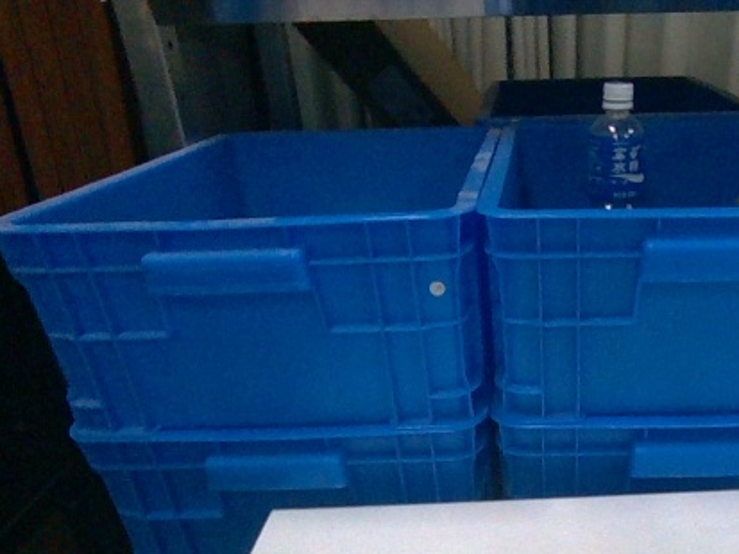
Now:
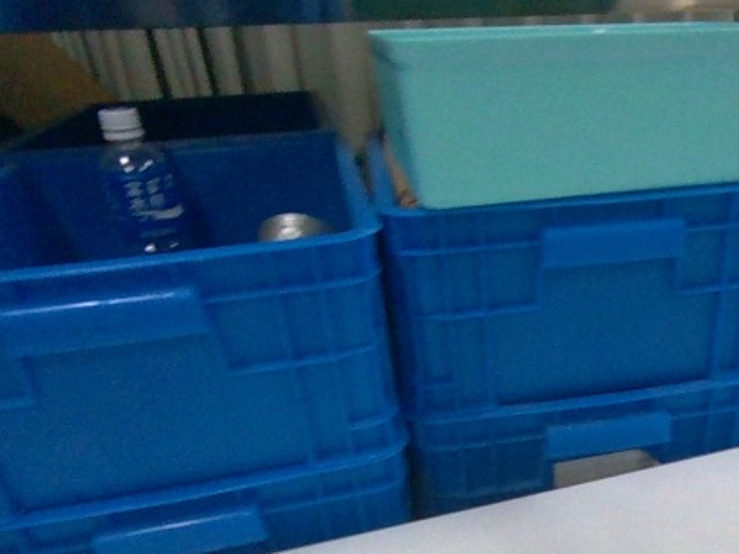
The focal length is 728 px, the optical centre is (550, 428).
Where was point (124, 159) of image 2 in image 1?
[611, 128]
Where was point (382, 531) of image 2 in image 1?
out of view
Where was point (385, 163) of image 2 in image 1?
out of view
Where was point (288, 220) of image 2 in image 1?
out of view
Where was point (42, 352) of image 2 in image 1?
[669, 280]
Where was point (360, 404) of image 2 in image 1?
out of view
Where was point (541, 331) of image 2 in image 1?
out of view
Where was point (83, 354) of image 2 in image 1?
[686, 287]
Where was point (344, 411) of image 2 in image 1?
out of view
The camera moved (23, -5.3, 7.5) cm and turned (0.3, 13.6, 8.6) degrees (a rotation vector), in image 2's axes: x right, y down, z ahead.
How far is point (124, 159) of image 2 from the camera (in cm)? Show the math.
Match in image 1: (611, 128)
Lens distortion: small
Corrected for the turn = (611, 128) rotated by (-0.3, -13.6, -8.6) degrees = (392, 135)
Parallax in x = 392 - 124 = 268 px
Pixels from centre = 392 - 550 = -158 px
Depth = (focal length * move right - pixels from centre * move ahead) / parallax = (728 * 23 - (-158) * 7.5) / 268 = (16744 - (-1185)) / 268 = 17929 / 268 = 66.9 cm
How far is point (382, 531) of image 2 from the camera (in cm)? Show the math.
Match in image 1: out of view, so can't triangulate
Estimated depth ~ 52.0 cm
